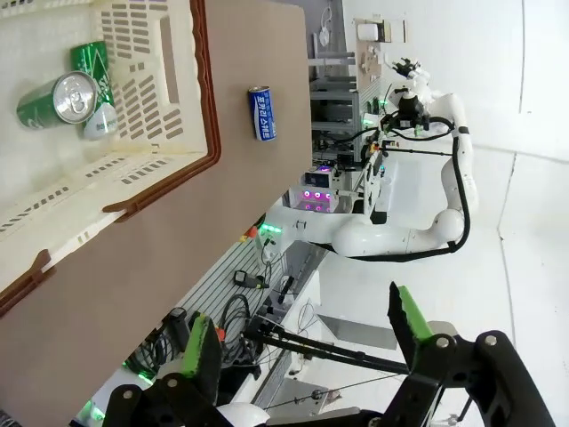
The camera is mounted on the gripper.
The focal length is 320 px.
[request] Can you see whether the point at (52, 236) or the blue can @ (260, 112) is farther from the camera?
A: the blue can @ (260, 112)
B: the point at (52, 236)
[reply] A
[request] What distance is the basket @ (209, 107) from the camera at?
A: 33.5cm
B: 66.7cm
[reply] A
[request] What's the camera's distance to the point at (382, 189)?
A: 290.1cm
B: 478.8cm
[reply] A
[request] Is the point at (460, 232) at less than 120cm from the camera?
A: No
B: Yes
[reply] B
[request] distance from camera to the point at (251, 356)?
A: 112.9cm
B: 173.6cm
C: 73.5cm
D: 266.7cm
[reply] A
[request] What depth would a depth sensor at the camera report for the point at (344, 324)?
A: 222.0cm
B: 129.4cm
[reply] B
[request] I'd like to know which is nearer the camera: the point at (413, 199) or the point at (80, 261).
A: the point at (413, 199)
B: the point at (80, 261)
[reply] B
[request] How far do you reckon the point at (52, 236) is from the basket @ (209, 107)?
A: 39.5cm
B: 21.0cm
[reply] B
